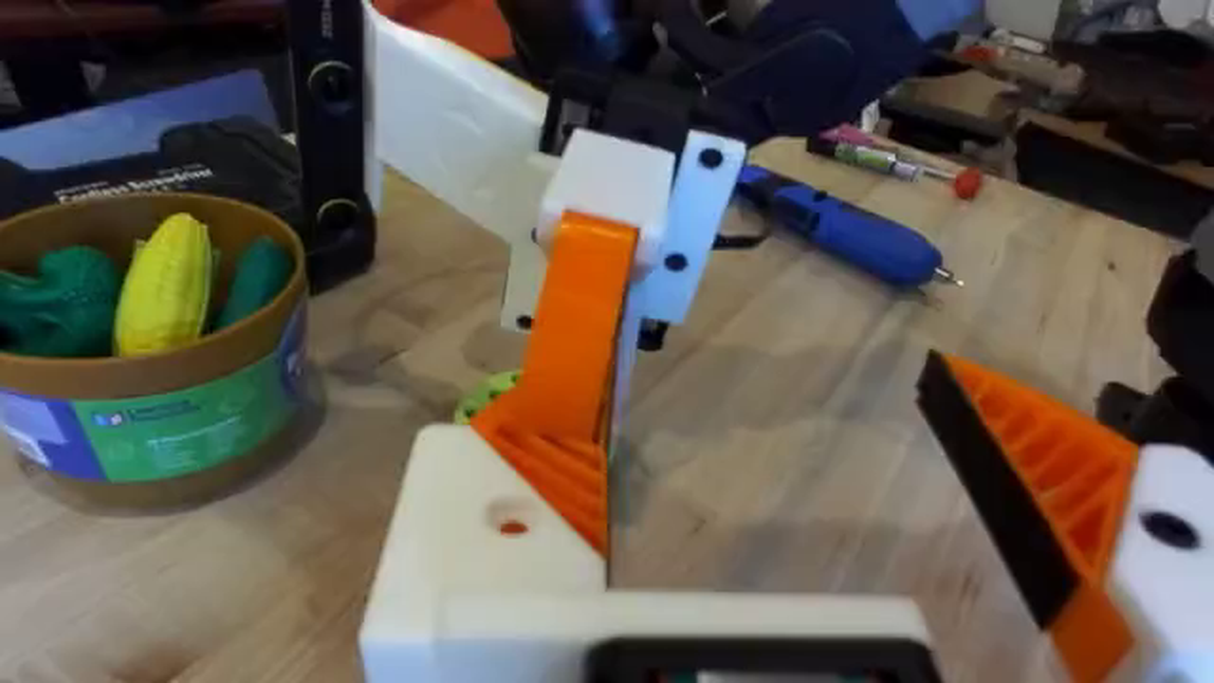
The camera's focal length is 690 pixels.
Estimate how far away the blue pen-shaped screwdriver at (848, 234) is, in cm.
58.6
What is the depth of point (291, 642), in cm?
28.1
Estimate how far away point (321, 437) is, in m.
0.368
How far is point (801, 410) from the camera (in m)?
0.443
